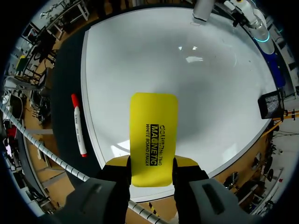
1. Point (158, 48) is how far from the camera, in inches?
7.6 inches.
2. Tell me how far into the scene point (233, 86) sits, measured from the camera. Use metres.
0.181 metres.
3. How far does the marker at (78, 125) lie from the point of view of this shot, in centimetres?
17.4 centimetres.
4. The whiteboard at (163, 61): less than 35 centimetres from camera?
Yes.
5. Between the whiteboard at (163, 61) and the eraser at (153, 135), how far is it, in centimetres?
16.7 centimetres.
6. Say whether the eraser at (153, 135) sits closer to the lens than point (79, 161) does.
Yes.
